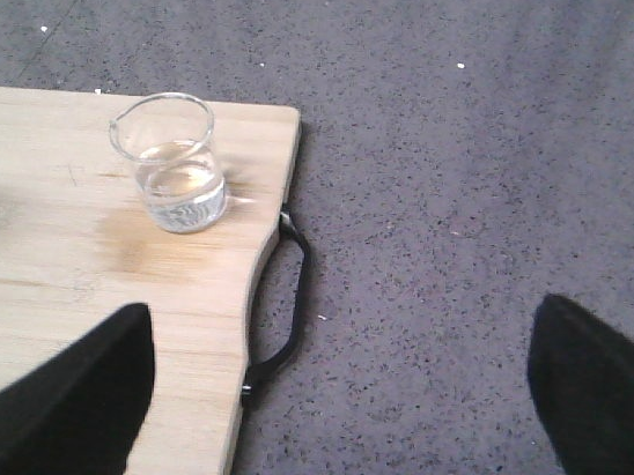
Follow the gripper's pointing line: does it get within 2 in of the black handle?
nope

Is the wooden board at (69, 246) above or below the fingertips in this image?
above

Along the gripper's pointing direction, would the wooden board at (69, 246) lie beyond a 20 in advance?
nope

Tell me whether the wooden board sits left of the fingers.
yep

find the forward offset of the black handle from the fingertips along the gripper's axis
around 4.6 in

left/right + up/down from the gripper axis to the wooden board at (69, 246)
left: 5.7 in / down: 2.6 in

